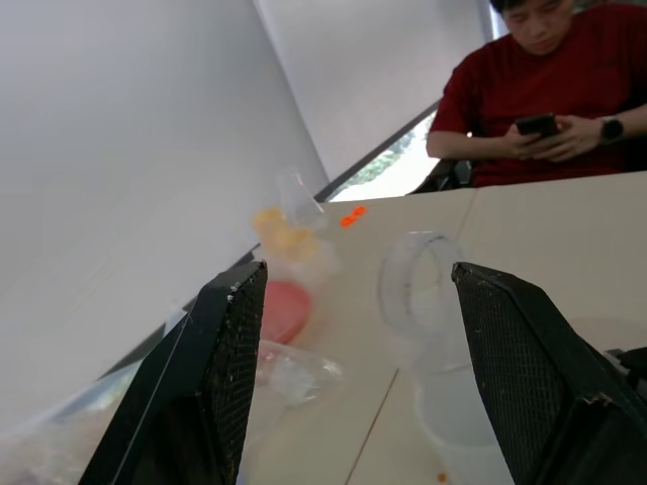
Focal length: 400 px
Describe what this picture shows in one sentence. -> A black two-fingered gripper reaches over a pale table with clear plastic items on it, while someone in a red shirt sits at the far side looking down at a phone.
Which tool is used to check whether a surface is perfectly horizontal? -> A spirit level
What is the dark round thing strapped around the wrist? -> A watch
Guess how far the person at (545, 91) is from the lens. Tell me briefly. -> About 100.8 cm.
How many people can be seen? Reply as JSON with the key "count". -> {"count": 1}
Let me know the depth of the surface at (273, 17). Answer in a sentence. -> The camera is 98.6 cm from the surface at (273, 17).
